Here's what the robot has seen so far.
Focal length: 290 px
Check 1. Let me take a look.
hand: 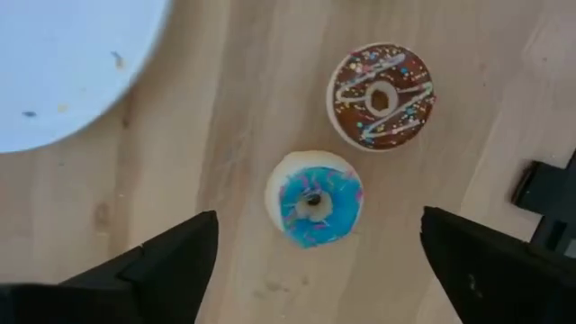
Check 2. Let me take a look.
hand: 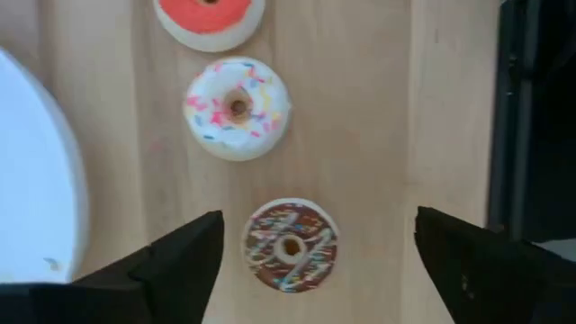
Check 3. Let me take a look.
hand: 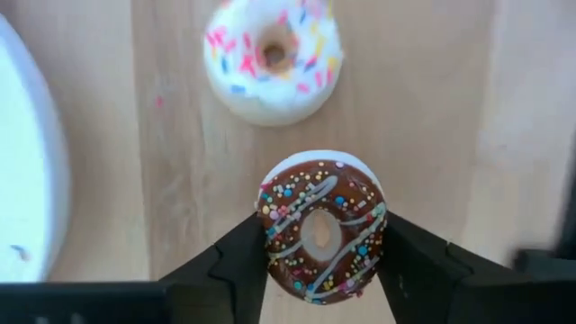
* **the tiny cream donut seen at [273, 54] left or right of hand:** left
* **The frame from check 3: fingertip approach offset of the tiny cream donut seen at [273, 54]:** 1.0 cm
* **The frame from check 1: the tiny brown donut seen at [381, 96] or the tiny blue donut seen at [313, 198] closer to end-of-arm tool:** the tiny blue donut
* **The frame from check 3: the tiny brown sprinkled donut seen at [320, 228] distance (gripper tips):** 2.3 cm
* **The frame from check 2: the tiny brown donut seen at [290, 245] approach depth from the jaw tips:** 2.6 cm
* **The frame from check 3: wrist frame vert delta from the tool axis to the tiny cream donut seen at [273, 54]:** 5.7 cm up
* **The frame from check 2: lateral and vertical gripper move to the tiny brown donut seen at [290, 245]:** 1.0 cm left; 3.2 cm down
